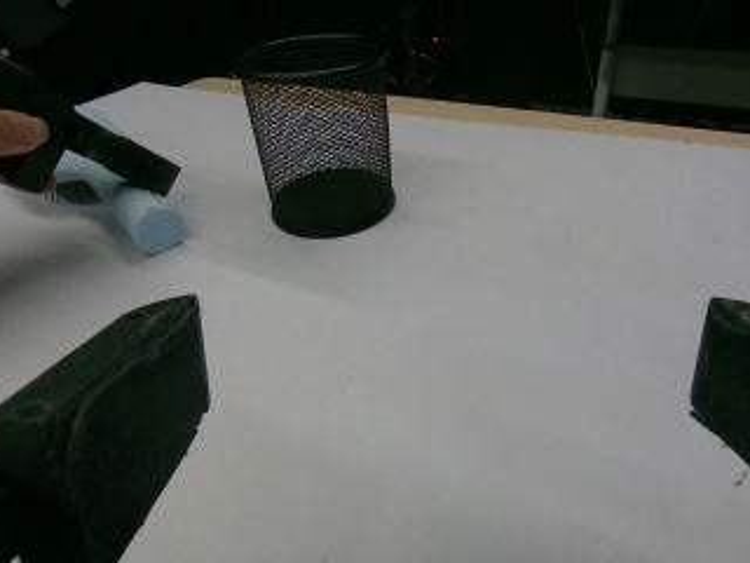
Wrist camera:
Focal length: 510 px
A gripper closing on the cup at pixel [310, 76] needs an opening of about 7.5cm.
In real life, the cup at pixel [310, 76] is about 12.5cm long.
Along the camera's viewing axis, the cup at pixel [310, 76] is 25.3cm out.
